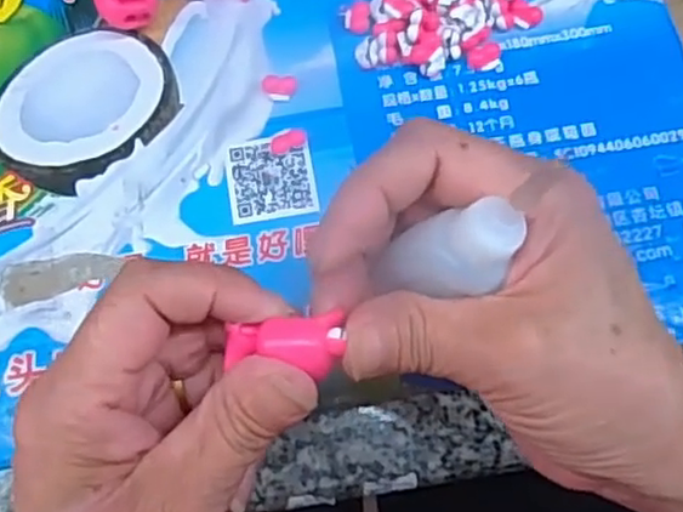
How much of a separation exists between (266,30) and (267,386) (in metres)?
0.182

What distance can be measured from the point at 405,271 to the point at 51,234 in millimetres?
159

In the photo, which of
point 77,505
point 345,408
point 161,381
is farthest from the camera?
point 345,408

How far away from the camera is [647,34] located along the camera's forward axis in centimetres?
34.0

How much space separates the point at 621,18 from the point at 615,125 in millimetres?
51

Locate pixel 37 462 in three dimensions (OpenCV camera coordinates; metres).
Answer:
(-0.079, 0.053, 0.202)

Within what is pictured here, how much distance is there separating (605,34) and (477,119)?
70mm

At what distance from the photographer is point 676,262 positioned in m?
0.316

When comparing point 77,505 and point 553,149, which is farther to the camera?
point 553,149

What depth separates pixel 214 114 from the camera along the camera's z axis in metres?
0.325

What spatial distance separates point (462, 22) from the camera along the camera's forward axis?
0.328 metres

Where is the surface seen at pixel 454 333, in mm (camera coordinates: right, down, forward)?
(30, 20, 220)

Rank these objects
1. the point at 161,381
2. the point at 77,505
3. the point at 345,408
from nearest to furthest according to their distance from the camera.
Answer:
1. the point at 77,505
2. the point at 161,381
3. the point at 345,408

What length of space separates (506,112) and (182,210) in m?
0.140

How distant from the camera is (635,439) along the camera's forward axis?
21.3 centimetres

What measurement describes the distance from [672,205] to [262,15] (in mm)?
186

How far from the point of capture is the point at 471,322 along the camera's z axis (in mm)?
219

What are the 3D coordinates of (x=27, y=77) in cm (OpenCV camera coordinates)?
(-13.7, -7.8, 32.5)

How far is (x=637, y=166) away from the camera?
32.5 centimetres

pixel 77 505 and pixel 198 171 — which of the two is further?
pixel 198 171

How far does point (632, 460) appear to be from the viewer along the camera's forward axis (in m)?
0.217

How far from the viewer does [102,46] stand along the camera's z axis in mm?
330

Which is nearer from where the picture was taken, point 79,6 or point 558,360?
point 558,360
